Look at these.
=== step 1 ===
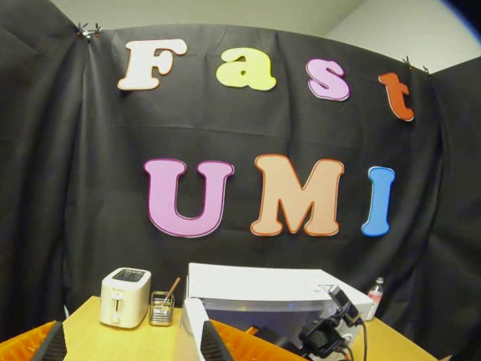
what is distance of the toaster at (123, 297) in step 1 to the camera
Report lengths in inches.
22.8
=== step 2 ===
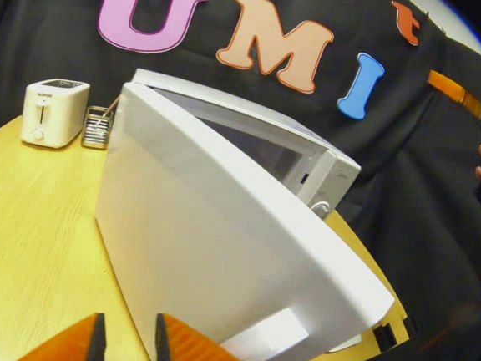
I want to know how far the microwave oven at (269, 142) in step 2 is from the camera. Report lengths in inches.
18.0
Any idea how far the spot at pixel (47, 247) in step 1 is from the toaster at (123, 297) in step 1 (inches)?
13.5
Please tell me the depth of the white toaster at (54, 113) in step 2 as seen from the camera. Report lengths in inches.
17.7
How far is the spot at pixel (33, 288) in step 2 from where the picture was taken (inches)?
8.2
